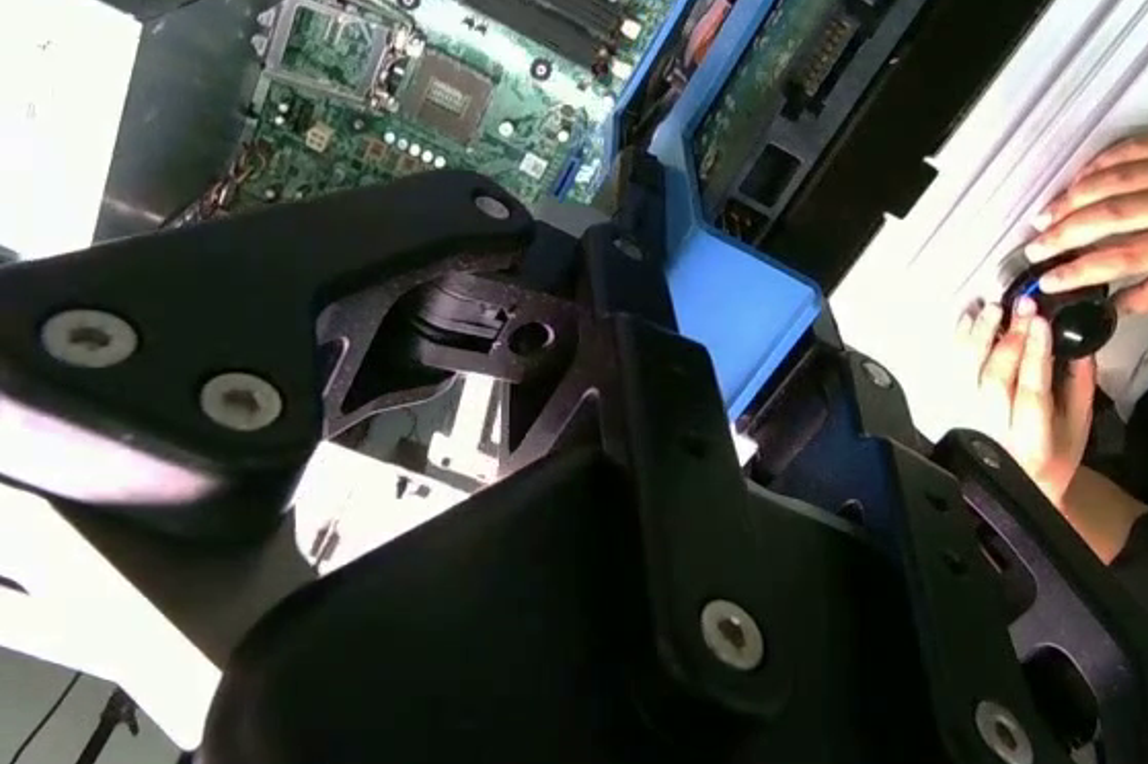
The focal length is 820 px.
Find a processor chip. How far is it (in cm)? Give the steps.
Location: (448, 95)
Endpoints: (413, 79), (481, 114)
Apparent size = √((481 − 413)² + (114 − 79)²) = 76 px
Actual size ≈ 3.9 cm
Depth = focal length × actual size ÷ apparent size = 820 × 3.9 ÷ 76 = 42.1 cm
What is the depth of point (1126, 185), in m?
0.456
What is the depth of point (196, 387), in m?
0.066
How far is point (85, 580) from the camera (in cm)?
6.4
